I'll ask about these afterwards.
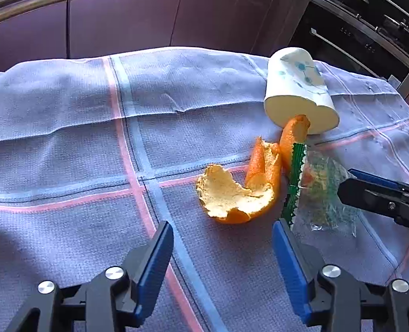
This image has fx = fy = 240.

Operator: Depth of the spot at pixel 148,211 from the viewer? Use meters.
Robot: 0.142
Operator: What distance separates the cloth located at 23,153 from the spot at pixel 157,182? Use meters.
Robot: 0.100
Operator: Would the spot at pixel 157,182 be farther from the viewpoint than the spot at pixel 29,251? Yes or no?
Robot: yes
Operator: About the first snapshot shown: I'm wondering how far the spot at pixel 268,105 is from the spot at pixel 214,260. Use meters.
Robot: 0.135
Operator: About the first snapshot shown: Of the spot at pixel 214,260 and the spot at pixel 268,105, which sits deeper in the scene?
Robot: spot at pixel 268,105
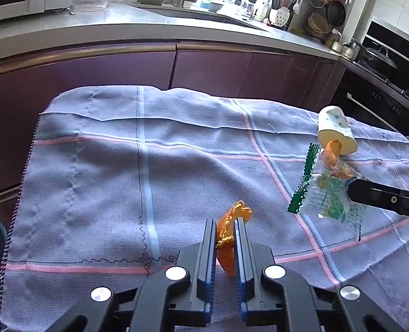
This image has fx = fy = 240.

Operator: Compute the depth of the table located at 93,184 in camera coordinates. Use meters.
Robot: 0.216
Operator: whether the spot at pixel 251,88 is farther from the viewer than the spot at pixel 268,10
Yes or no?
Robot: no
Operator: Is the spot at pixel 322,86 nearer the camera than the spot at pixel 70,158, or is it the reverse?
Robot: spot at pixel 70,158
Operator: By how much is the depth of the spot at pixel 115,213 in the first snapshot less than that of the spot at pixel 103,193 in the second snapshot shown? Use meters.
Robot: 0.077
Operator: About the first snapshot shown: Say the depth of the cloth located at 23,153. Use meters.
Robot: 0.134
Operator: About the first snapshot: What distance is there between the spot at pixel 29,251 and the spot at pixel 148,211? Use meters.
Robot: 0.077
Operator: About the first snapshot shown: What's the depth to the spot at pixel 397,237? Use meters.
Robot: 0.176
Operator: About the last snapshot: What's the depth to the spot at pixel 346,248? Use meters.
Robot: 0.230
